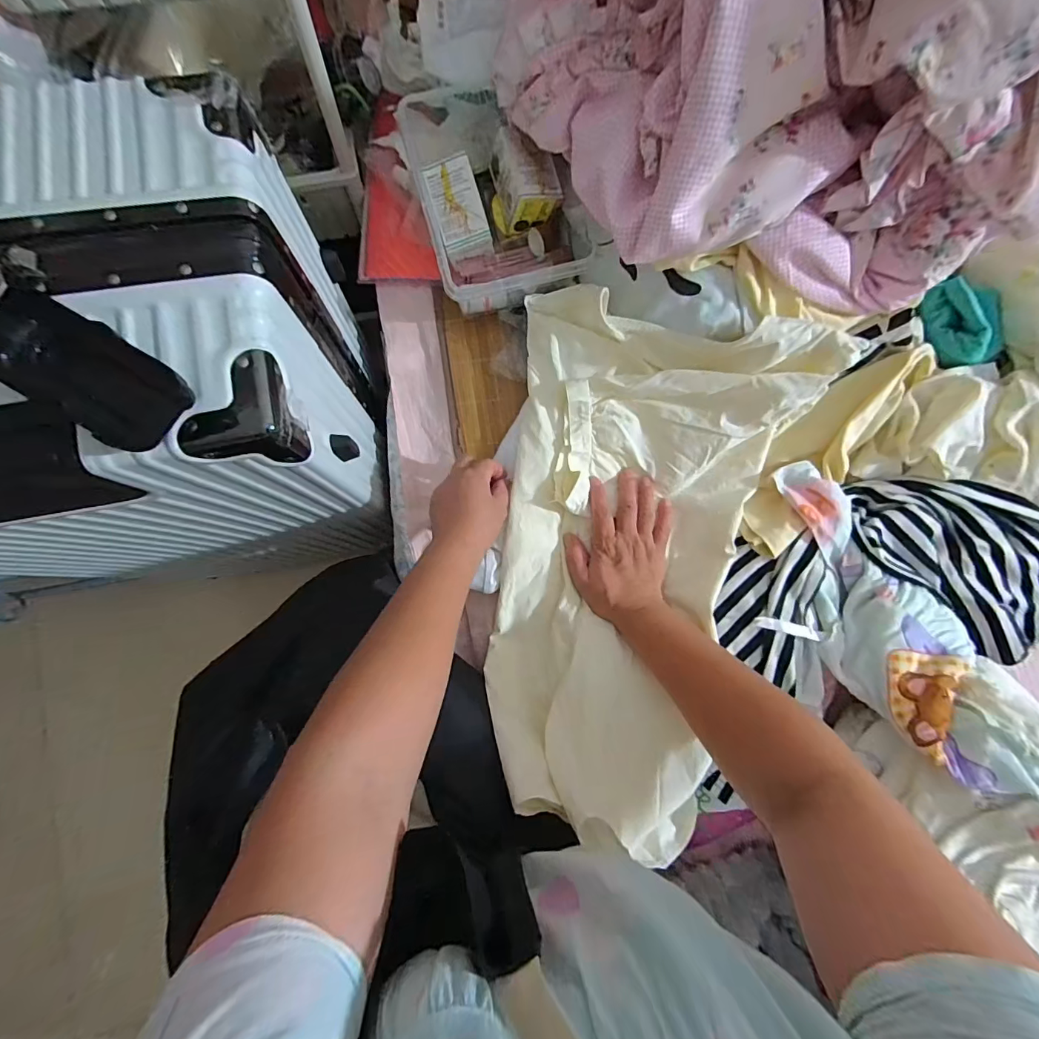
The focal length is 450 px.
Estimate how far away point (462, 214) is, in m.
0.46
